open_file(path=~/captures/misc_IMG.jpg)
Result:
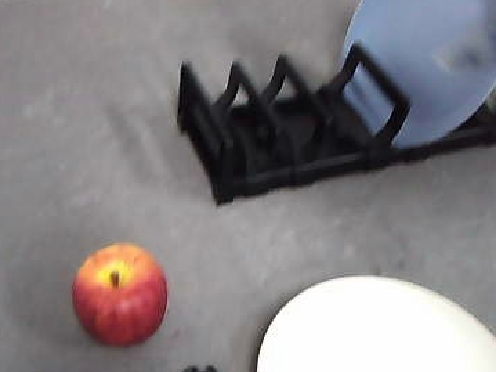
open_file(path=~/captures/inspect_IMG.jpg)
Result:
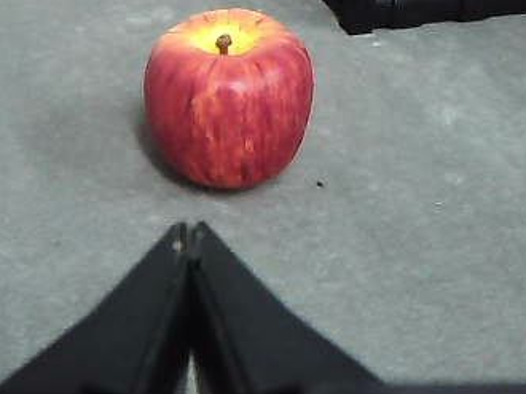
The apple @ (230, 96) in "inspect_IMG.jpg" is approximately 0.07 meters in width.
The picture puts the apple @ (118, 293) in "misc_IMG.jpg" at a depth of 0.45 meters.
